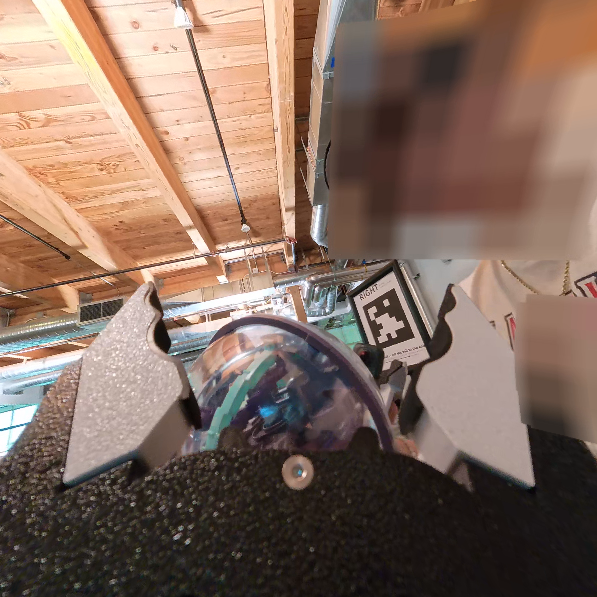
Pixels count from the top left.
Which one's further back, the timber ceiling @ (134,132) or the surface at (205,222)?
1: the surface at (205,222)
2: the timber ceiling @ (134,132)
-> 1
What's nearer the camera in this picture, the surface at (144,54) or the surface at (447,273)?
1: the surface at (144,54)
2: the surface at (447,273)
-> 1
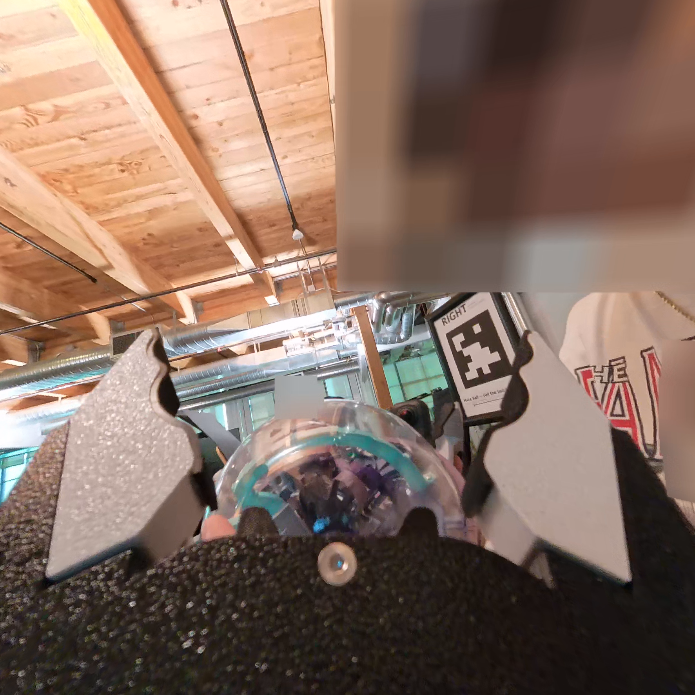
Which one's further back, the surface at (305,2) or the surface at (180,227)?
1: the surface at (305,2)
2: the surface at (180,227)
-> 2
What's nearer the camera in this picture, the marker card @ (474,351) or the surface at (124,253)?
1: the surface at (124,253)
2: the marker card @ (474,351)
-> 2
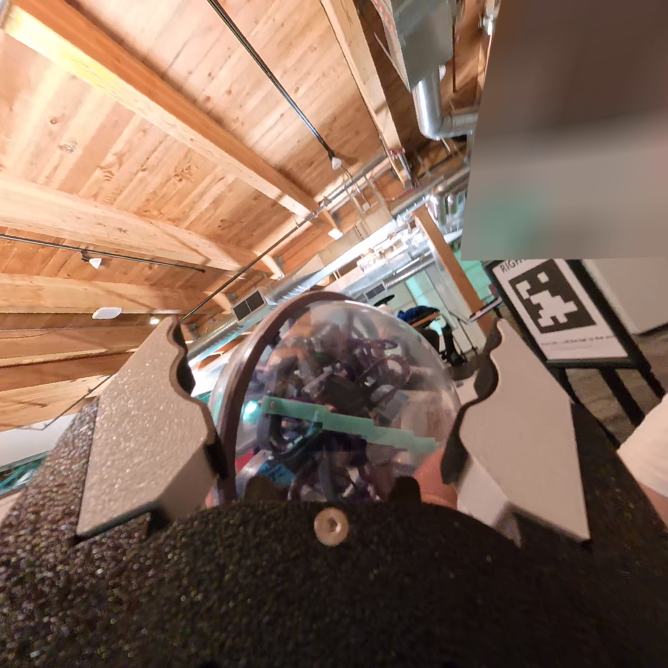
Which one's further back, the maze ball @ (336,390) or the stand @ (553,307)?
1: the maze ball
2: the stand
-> 2
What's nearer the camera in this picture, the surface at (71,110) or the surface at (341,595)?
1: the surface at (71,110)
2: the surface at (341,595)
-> 2
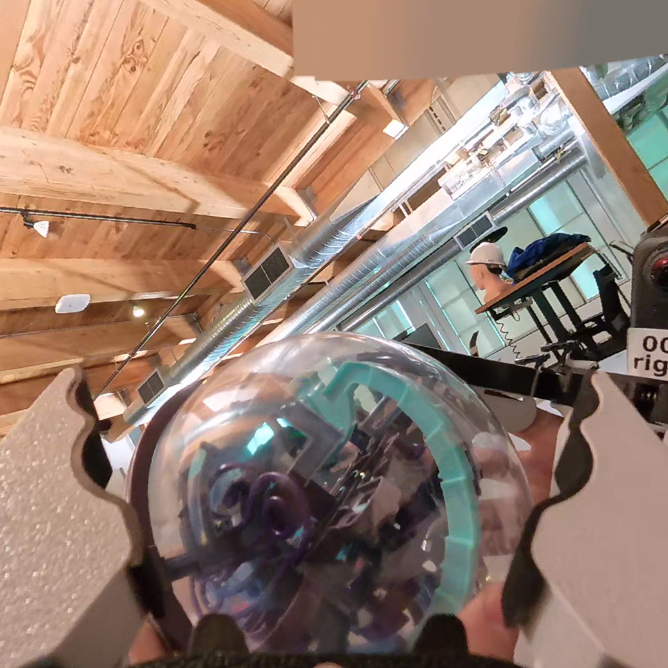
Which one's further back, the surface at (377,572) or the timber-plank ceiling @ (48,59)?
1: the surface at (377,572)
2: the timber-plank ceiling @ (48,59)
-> 2
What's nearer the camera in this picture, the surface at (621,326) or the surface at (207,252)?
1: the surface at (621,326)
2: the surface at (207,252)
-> 1
